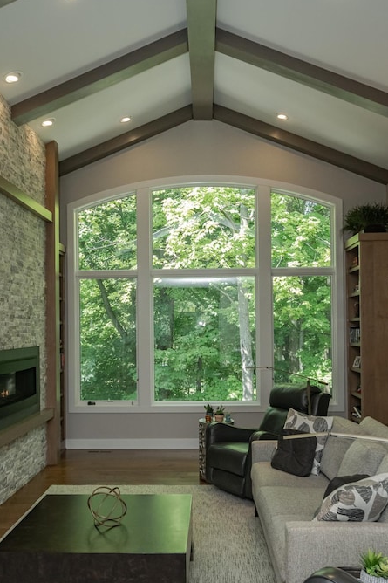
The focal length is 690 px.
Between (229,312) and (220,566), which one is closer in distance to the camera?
(220,566)

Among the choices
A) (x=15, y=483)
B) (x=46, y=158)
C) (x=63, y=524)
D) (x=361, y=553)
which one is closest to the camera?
(x=361, y=553)

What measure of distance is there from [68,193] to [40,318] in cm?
194

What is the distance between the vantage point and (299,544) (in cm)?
325

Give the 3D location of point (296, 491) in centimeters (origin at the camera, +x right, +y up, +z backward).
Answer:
(67, -130, -450)

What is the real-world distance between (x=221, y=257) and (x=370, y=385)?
2376mm

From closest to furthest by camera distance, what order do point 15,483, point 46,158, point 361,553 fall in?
point 361,553, point 15,483, point 46,158

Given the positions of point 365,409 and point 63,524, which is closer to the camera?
point 63,524

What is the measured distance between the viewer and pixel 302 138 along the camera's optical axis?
8068mm

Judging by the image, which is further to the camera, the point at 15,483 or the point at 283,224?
the point at 283,224

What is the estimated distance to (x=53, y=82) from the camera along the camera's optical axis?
609cm

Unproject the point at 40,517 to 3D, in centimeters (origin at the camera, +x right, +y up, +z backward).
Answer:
(-91, -134, -412)

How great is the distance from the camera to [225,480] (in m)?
5.97

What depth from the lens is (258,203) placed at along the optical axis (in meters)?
8.36

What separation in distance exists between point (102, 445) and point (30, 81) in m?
4.38

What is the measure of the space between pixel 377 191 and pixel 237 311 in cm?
222

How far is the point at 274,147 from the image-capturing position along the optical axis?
329 inches

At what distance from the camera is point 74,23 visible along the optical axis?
5.16 meters

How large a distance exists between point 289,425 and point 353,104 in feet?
9.82

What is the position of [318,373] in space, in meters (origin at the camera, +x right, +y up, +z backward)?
(1.50, -0.98, -8.28)

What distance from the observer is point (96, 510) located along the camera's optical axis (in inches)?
166

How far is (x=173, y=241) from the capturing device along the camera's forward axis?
8446mm

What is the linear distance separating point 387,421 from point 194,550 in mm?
3356
